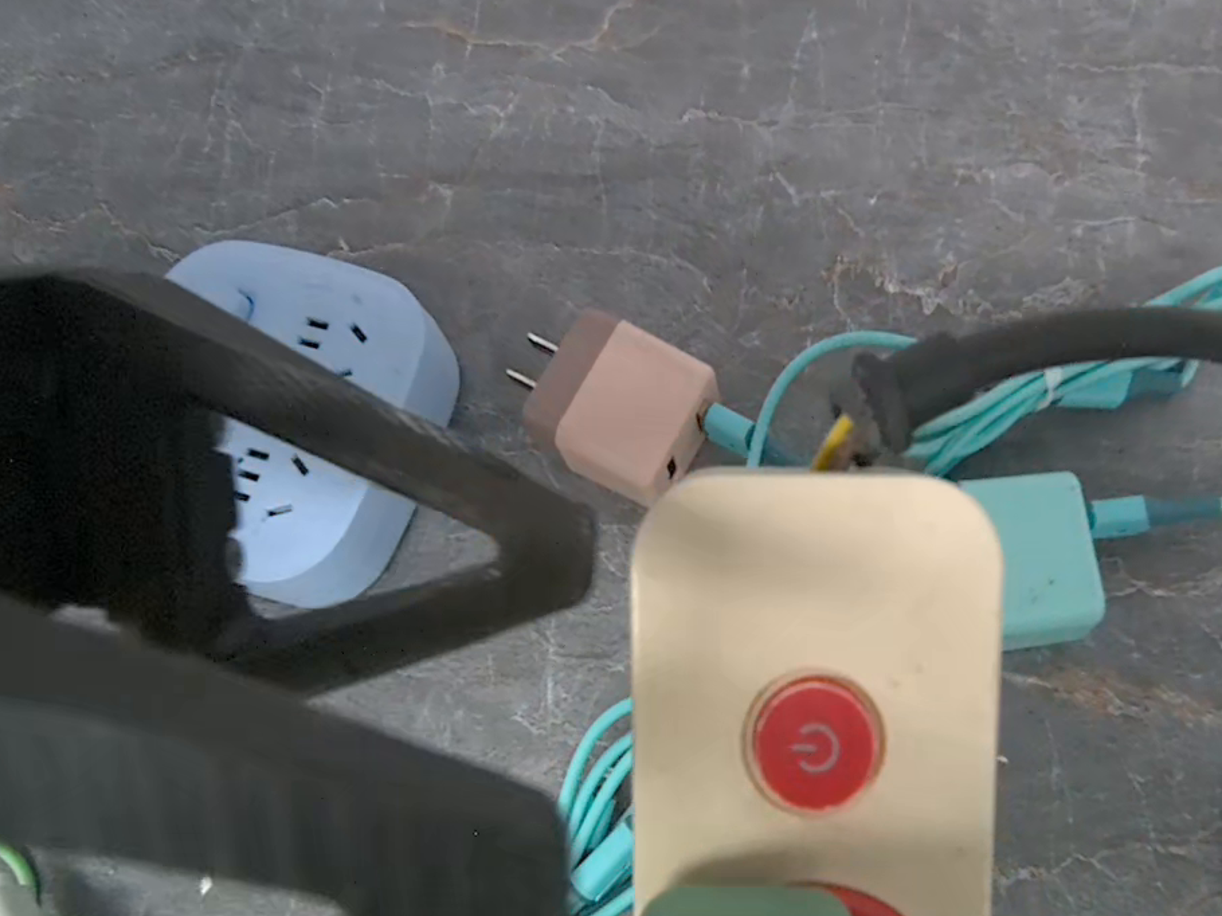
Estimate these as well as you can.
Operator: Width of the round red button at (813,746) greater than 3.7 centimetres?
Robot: no
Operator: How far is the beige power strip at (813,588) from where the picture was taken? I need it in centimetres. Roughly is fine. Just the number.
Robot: 11
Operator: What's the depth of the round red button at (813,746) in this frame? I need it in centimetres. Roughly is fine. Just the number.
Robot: 11
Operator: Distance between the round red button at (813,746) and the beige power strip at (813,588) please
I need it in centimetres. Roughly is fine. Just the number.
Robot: 2
